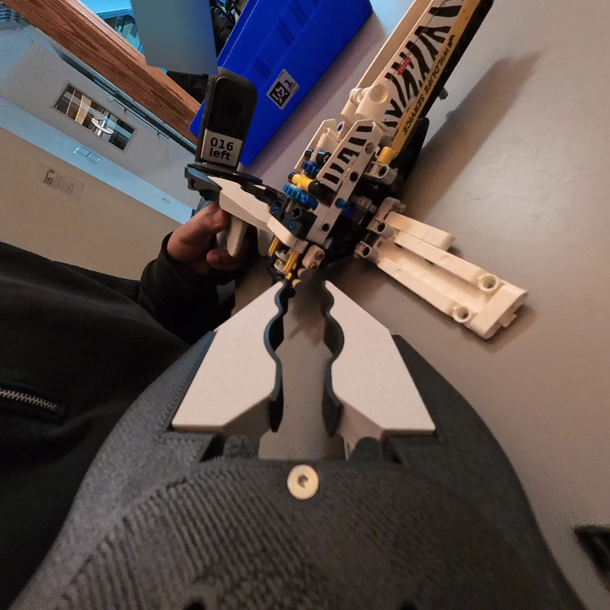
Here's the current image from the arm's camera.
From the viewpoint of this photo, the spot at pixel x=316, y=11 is 29 cm away.
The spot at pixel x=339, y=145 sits 14 cm from the camera.
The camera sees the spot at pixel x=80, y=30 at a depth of 119 cm.
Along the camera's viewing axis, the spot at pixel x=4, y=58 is 309 cm out.
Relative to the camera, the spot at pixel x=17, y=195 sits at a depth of 300 cm.
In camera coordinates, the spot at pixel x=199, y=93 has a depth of 166 cm.
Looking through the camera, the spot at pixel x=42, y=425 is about 20 cm away.
